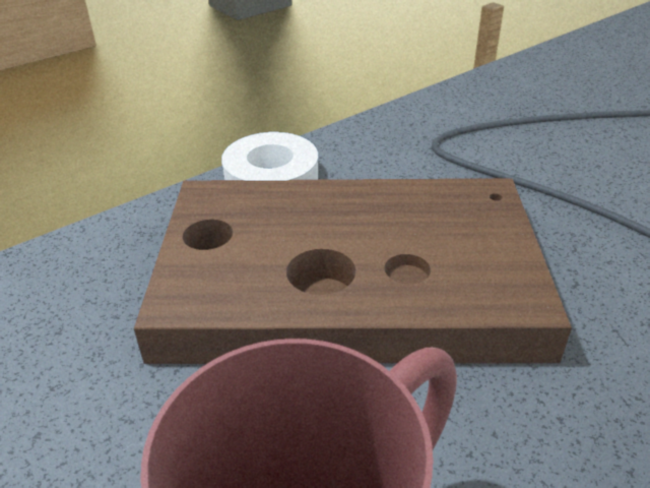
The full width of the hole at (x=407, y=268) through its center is 2.4 cm.
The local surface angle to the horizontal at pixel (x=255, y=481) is 90°.
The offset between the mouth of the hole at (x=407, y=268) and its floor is 0.8 cm.
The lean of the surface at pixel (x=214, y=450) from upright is 0°.
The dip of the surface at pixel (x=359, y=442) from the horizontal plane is 90°.
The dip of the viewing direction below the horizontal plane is 39°.
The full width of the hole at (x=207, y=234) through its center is 2.8 cm.
